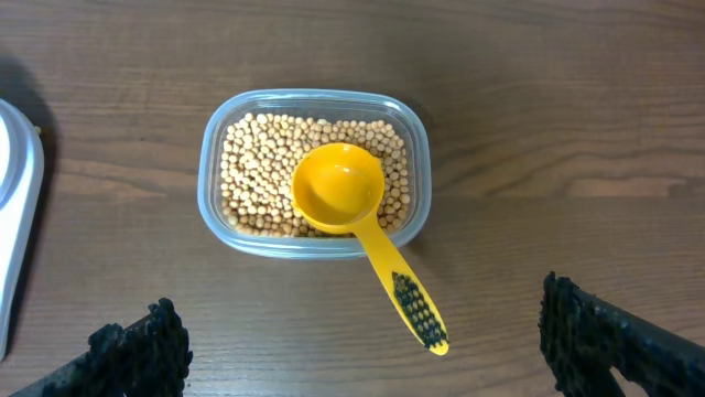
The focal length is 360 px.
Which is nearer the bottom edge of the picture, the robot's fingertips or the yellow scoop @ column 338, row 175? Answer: The robot's fingertips
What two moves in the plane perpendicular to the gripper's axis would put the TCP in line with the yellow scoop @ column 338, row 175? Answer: 0.3 inches left, 1.0 inches down
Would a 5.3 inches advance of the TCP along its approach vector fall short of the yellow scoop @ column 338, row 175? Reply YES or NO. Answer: YES
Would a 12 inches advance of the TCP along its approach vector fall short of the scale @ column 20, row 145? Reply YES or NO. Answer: NO
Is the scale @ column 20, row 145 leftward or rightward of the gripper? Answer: Left
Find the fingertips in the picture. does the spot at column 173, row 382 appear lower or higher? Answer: Lower
